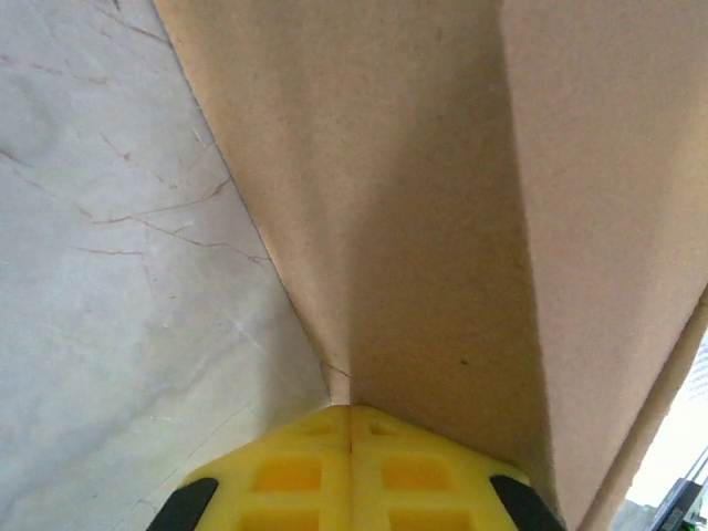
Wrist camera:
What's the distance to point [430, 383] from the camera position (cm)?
Around 7 centimetres.

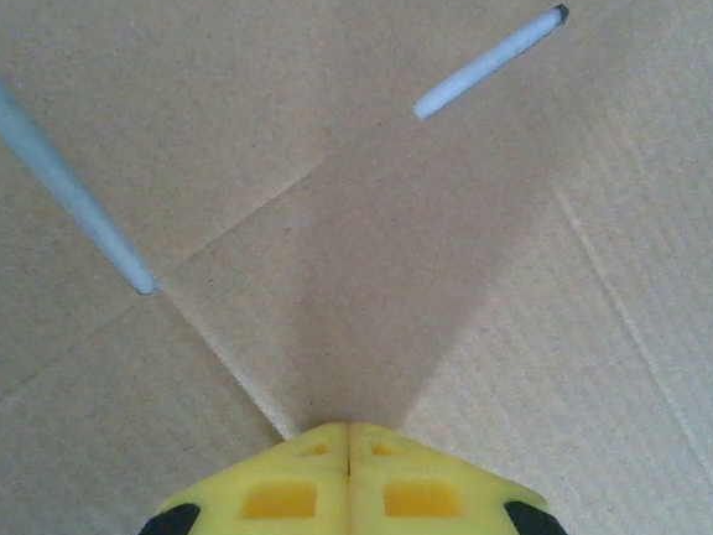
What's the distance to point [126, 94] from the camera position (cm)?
Around 8 centimetres.

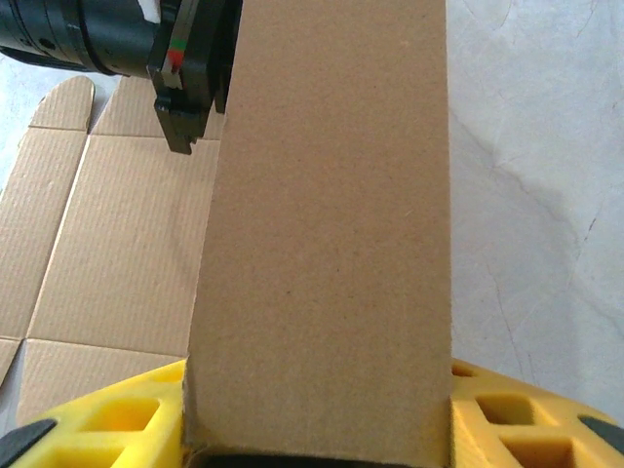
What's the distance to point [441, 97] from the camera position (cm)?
Around 8 centimetres.

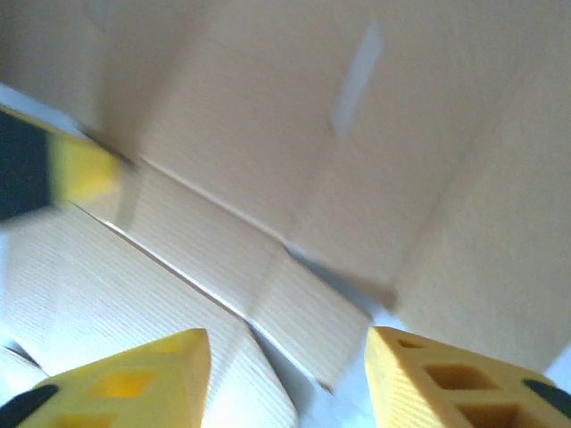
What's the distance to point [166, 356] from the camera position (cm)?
Around 7 centimetres.

